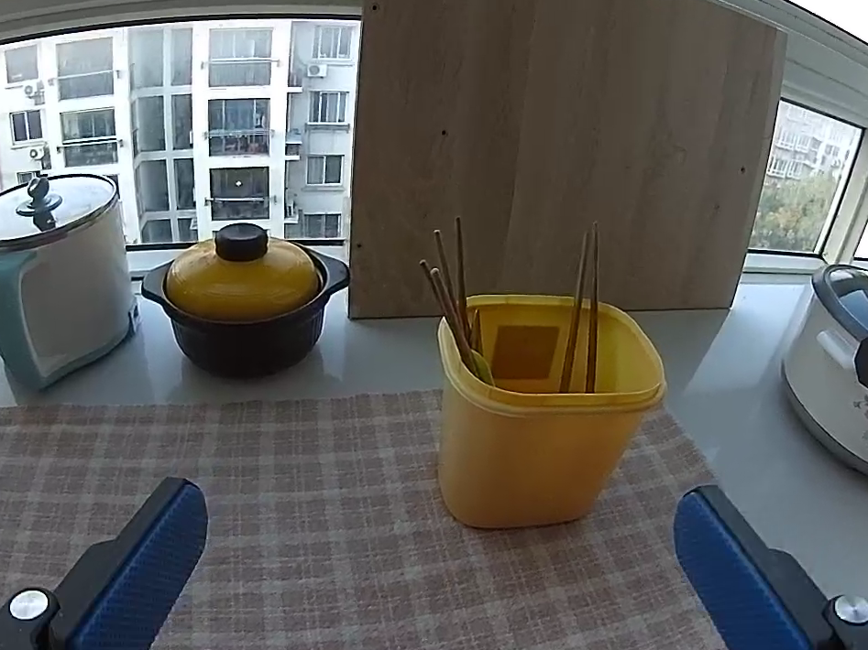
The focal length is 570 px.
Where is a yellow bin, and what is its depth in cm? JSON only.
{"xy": [531, 452], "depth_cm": 34.6}
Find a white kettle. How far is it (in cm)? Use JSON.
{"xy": [47, 245], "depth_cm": 40.2}
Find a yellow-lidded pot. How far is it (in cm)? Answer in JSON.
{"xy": [240, 275], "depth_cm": 48.2}
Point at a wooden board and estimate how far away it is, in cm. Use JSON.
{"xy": [535, 92], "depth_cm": 55.3}
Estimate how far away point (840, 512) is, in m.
0.433
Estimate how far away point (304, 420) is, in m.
0.477
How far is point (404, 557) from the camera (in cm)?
37.5
